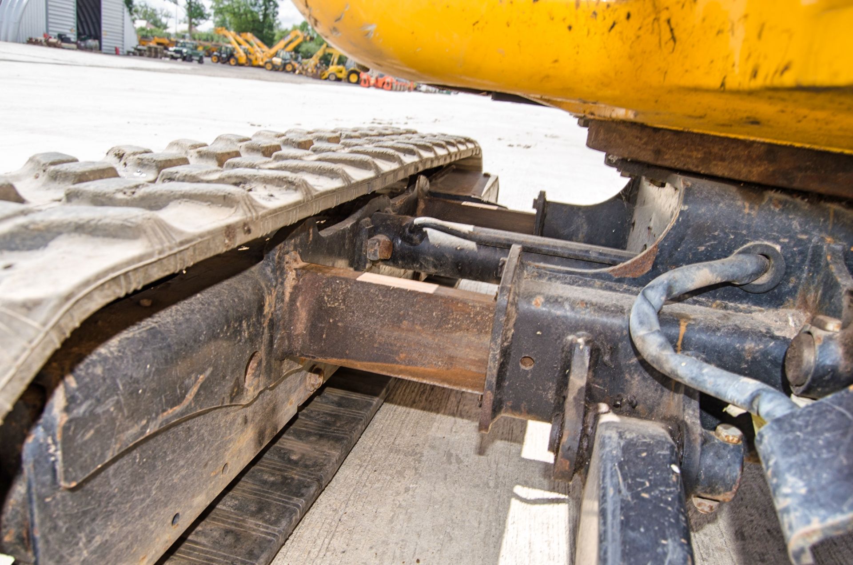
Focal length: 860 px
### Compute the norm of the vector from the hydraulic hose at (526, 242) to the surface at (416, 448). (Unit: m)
0.429

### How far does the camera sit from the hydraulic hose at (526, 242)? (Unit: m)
1.351

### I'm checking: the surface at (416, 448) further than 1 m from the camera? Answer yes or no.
Yes

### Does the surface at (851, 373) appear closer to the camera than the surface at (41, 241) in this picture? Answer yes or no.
No

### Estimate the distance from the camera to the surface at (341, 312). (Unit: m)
1.164

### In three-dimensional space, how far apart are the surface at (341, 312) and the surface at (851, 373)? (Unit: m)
0.625

